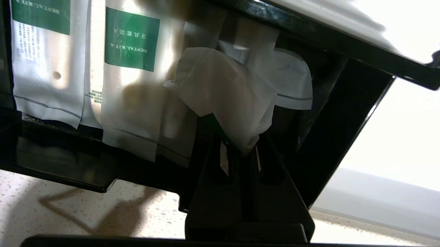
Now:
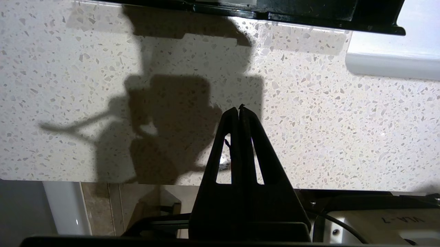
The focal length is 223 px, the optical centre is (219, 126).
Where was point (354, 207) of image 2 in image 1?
out of view
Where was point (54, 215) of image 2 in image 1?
out of view
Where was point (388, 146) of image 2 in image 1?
out of view
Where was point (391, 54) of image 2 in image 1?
[323, 202]
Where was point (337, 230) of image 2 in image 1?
out of view
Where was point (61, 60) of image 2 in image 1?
hidden
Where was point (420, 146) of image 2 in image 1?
out of view
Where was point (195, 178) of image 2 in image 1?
out of view
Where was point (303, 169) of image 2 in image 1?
out of view
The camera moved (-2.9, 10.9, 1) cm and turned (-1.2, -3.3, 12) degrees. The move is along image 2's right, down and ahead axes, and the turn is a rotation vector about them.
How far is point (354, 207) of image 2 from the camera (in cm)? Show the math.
Same point in image 1: out of view, so can't triangulate
Depth by eye ≈ 36.2 cm
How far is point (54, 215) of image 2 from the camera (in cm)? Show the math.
Same point in image 1: out of view, so can't triangulate
Depth by eye ≈ 55.8 cm
